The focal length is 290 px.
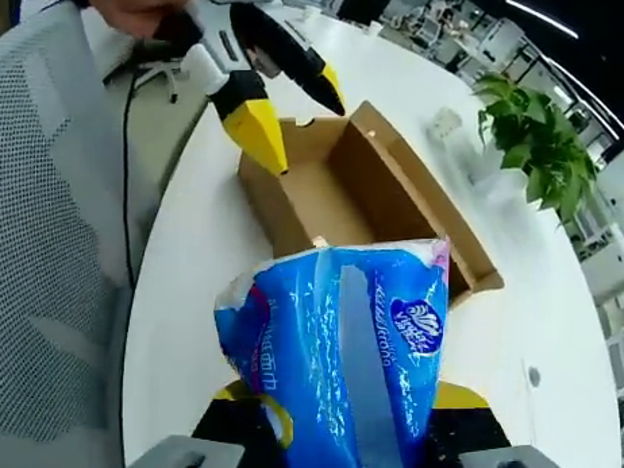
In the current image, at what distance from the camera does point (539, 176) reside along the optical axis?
431mm

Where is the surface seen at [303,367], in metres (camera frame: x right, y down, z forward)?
(-0.003, 0.034, 0.068)

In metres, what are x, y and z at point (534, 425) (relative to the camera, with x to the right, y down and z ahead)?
(0.359, 0.324, 0.286)

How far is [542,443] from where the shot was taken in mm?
267

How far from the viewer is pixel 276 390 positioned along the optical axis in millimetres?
68

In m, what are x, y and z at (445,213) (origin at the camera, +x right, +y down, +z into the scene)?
(0.223, -0.036, 0.444)

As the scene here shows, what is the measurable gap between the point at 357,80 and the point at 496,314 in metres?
0.681

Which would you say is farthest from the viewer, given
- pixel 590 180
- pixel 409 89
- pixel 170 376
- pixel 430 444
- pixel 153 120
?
pixel 153 120

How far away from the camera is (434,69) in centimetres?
125.8

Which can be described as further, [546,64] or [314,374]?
[546,64]

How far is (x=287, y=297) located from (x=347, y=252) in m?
0.024

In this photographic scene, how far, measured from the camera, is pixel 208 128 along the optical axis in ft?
1.356

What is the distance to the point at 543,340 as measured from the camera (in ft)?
1.326

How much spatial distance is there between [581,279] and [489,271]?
26.28 inches

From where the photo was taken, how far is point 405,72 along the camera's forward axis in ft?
3.170

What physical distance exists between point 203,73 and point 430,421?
19.3 cm

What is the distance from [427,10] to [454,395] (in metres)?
6.090

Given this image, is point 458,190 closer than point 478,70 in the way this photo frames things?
Yes

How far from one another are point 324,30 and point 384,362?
4.079 ft

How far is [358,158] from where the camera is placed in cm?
39.3

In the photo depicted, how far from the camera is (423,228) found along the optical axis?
1.068 ft

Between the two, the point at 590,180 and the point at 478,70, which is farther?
the point at 478,70

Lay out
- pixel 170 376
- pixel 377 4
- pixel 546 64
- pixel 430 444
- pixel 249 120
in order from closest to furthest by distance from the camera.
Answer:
1. pixel 430 444
2. pixel 249 120
3. pixel 170 376
4. pixel 377 4
5. pixel 546 64
